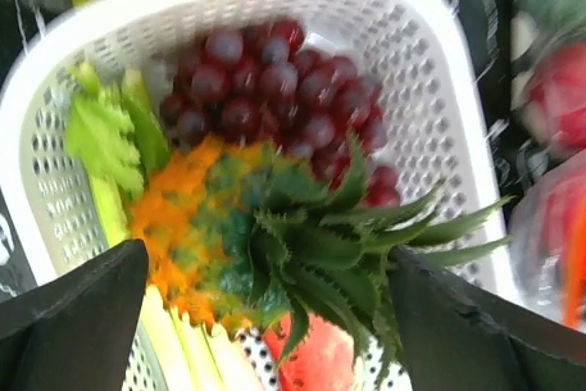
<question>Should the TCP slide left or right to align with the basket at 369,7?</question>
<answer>right</answer>
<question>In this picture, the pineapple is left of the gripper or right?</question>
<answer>left</answer>
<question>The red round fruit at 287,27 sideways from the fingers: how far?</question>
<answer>right by 0.9 centimeters</answer>
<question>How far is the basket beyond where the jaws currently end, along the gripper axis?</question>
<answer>17.6 centimeters</answer>
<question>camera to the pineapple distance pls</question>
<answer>22.9 centimeters</answer>
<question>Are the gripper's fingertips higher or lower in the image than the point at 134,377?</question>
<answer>higher</answer>
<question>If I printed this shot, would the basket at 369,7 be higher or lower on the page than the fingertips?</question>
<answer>higher</answer>
